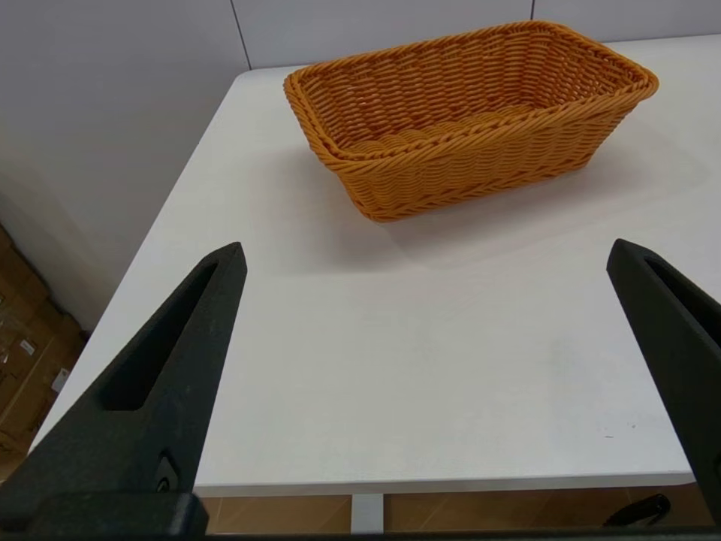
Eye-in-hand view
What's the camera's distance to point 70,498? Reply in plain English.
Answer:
In camera coordinates, point 70,498 has a depth of 6.1 cm.
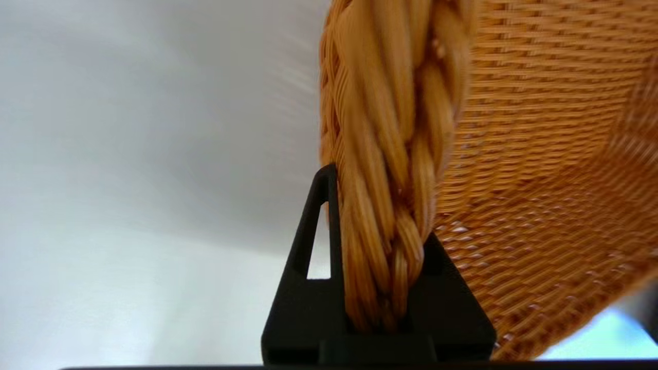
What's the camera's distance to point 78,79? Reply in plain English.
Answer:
In camera coordinates, point 78,79 has a depth of 15.1 cm.
